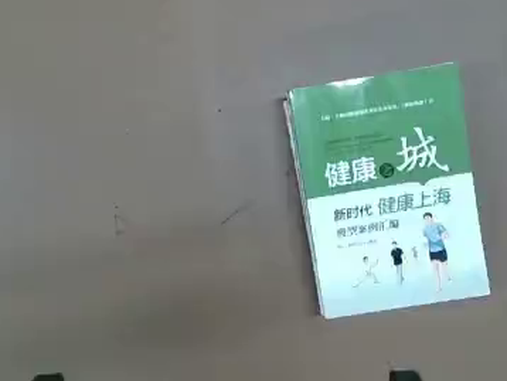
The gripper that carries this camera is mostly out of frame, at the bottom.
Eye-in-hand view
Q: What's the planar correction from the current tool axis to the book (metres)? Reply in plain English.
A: Shift 0.128 m to the right and 0.032 m up.
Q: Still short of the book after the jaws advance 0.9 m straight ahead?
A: Nope.
